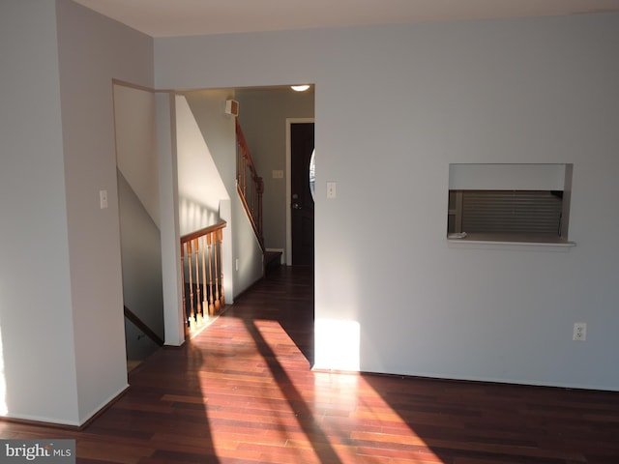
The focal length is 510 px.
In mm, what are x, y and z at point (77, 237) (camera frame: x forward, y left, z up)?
(2812, 1269, -29)

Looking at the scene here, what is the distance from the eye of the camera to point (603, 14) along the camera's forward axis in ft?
9.92

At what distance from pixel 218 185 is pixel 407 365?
2.66m

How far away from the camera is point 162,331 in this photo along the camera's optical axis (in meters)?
5.48

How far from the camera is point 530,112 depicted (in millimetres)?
3193

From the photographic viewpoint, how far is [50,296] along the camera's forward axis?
280 centimetres

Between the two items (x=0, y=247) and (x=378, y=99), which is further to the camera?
(x=378, y=99)

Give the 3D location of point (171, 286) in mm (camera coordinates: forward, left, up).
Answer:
(4051, 1087, -431)

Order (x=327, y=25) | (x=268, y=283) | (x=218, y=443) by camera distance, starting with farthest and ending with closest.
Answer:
1. (x=268, y=283)
2. (x=327, y=25)
3. (x=218, y=443)

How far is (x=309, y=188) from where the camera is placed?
23.5ft

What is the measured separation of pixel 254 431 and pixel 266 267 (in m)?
3.80

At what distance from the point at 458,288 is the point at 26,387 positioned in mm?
2703

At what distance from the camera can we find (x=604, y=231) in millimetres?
3211

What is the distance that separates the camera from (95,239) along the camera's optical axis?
2971mm

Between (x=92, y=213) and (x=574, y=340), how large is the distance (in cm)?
309

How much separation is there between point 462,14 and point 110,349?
295cm

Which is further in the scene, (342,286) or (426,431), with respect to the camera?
(342,286)

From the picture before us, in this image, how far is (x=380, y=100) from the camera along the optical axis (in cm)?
335

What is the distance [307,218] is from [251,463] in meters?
4.92

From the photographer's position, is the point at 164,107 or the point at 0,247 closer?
the point at 0,247

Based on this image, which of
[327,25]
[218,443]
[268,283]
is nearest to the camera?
[218,443]

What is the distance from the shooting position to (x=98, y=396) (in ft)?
10.0

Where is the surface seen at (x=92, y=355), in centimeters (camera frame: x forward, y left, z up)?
(299, 126, -72)
